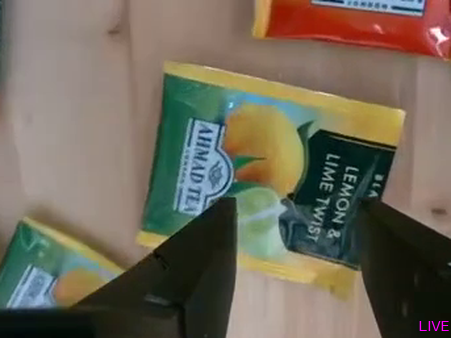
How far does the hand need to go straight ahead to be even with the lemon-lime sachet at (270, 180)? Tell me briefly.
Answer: About 0.032 m.
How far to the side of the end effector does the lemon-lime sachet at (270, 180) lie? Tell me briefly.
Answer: 0.009 m to the left, approximately.
